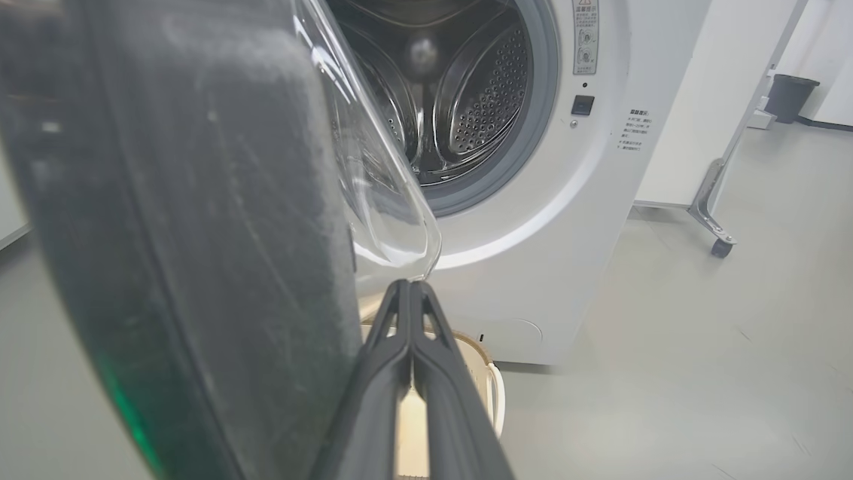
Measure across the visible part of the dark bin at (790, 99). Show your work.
Physical size ~ 28.8 cm
Opposite edges: (783, 122), (797, 77)
Size in the image = sqrt((797 - 783)**2 + (122 - 77)**2) = 47 px
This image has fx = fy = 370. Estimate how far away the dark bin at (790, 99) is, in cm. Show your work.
Distance from the camera = focal length * physical size / size in the image = 370 * 28.8 / 47 = 226.7 cm
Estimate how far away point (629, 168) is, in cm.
43.8
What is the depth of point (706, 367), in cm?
69.8
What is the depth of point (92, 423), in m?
0.553
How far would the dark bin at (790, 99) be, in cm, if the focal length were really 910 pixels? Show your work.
Distance from the camera = focal length * physical size / size in the image = 910 * 28.8 / 47 = 557.6 cm
